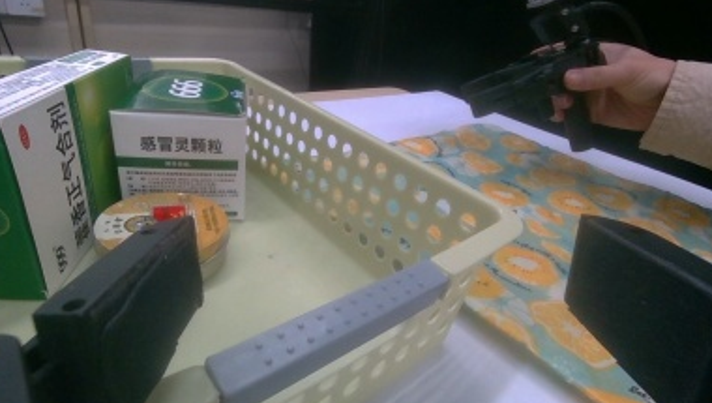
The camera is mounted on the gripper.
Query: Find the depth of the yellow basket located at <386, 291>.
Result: roughly 0.119 m
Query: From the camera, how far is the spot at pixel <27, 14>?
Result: roughly 1.121 m
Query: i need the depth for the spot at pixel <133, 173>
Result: roughly 0.243 m
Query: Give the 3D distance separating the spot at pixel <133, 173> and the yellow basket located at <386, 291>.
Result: roughly 0.195 m
